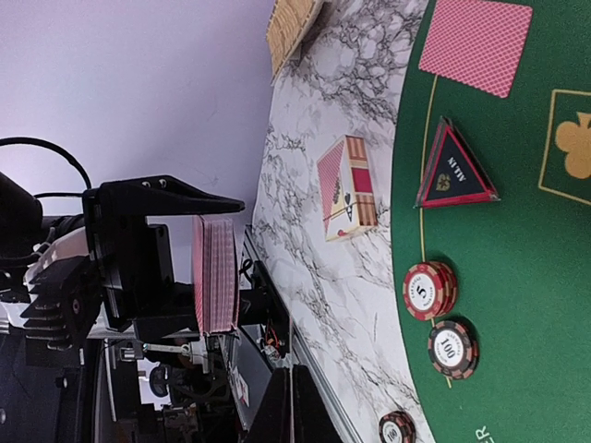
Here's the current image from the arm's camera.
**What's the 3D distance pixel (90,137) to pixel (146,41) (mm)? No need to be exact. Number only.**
209

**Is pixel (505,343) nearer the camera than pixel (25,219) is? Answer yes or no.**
Yes.

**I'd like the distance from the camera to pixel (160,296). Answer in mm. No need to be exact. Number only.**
218

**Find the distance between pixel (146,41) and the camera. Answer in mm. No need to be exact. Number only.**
468

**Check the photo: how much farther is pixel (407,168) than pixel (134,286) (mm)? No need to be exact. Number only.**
44

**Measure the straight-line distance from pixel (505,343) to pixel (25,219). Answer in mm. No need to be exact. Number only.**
327

